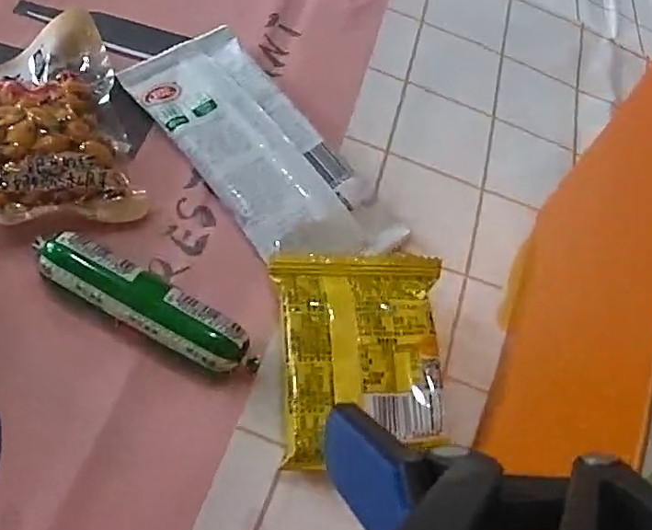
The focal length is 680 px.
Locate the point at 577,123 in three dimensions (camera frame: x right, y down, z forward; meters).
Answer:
(0.149, -0.078, 0.375)

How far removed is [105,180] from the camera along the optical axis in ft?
0.94

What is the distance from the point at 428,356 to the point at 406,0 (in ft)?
0.74

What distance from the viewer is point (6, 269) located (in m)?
0.26

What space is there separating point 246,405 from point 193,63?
0.17 metres

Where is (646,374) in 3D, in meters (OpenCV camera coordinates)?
(0.086, 0.028, 0.166)

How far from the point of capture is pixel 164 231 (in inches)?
11.27

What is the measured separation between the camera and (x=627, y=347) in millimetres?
183

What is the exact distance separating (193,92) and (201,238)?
7.4 cm

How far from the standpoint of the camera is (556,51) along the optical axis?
1.304ft

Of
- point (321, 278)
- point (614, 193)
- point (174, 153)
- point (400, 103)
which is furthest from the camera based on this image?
point (400, 103)

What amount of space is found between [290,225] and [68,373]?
10.9cm

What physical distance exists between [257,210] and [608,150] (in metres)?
0.15

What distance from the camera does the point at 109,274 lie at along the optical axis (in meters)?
0.25

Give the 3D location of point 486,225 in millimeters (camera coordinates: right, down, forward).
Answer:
(78, -18, 327)

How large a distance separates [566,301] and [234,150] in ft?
0.51

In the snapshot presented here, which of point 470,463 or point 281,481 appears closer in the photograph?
point 470,463

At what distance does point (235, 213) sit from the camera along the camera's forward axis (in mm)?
292

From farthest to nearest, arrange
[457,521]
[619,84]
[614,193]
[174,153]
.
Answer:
[619,84], [174,153], [614,193], [457,521]

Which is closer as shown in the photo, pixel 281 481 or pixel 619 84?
pixel 281 481

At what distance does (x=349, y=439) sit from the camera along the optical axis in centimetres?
12.1

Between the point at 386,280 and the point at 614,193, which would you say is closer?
the point at 614,193

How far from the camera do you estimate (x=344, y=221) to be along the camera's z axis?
298mm
